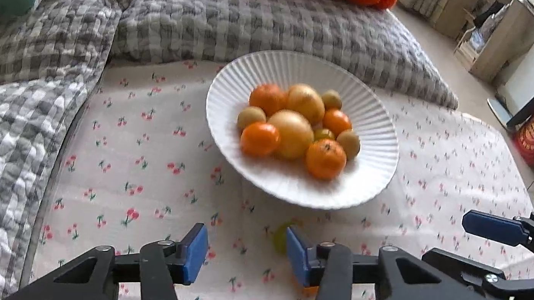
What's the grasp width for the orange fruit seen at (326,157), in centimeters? I'd put it at 3.8 cm.
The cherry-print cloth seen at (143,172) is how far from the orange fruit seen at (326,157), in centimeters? 17.1 cm
